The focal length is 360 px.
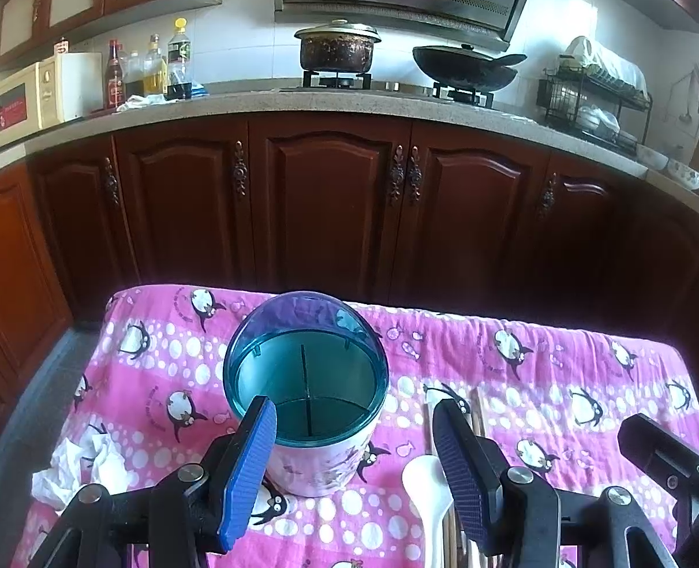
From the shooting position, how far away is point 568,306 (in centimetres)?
109.8

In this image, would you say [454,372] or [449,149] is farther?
[449,149]

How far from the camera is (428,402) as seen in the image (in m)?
0.37

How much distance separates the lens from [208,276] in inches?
40.71

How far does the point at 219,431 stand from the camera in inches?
12.63

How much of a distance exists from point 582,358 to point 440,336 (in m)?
0.20

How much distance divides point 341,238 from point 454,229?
317 mm

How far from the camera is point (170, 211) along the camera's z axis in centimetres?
91.0

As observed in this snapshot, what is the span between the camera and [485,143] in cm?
82.7

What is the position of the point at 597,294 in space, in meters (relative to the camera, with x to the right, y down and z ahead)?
(0.901, 0.012, 1.072)

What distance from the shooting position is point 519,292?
107.5 cm

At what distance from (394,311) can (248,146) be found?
2.086 feet

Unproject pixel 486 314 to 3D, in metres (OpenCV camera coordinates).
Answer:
(0.458, 0.096, 1.122)

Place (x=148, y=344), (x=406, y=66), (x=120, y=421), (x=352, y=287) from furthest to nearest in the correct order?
(x=406, y=66), (x=352, y=287), (x=148, y=344), (x=120, y=421)

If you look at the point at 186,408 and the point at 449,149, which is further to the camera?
the point at 449,149

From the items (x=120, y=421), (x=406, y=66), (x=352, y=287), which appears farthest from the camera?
(x=406, y=66)

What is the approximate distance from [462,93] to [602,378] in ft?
3.18

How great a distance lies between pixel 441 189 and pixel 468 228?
0.14 m

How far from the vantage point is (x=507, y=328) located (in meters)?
0.41

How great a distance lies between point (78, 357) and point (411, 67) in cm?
166.3

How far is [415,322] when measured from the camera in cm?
41.2

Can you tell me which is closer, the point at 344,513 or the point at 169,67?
the point at 344,513

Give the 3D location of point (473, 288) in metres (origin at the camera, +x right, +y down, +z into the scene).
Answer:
(0.386, 0.010, 1.070)
